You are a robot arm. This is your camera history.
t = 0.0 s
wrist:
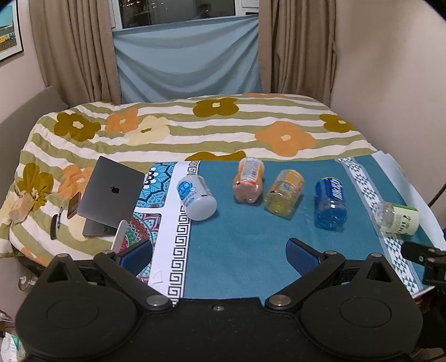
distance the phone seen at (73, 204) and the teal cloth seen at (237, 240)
approx. 71.0 cm
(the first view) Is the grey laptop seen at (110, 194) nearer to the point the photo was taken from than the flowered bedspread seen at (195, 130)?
yes
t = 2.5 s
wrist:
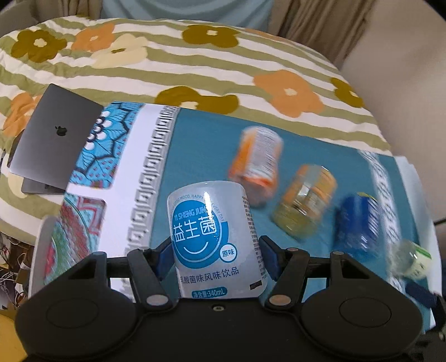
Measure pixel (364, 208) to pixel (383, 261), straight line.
approx. 14.4 cm
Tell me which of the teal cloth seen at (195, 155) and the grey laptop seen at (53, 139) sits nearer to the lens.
the teal cloth
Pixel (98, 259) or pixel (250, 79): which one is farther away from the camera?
pixel (250, 79)
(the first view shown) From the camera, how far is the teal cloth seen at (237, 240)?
approx. 36.9 cm
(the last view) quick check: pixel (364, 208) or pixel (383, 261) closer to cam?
pixel (364, 208)
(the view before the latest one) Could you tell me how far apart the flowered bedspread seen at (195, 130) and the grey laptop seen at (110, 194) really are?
approx. 53.6 cm
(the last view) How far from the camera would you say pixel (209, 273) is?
approx. 11.9 cm
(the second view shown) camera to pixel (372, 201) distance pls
approx. 23.5 cm
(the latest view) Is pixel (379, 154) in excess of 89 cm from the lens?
no
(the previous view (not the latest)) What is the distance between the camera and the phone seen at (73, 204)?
approx. 69.8 cm
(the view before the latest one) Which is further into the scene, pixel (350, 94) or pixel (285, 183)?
pixel (350, 94)
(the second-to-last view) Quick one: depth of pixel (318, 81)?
approx. 132.3 cm
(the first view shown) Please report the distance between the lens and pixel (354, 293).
approx. 5.5 cm
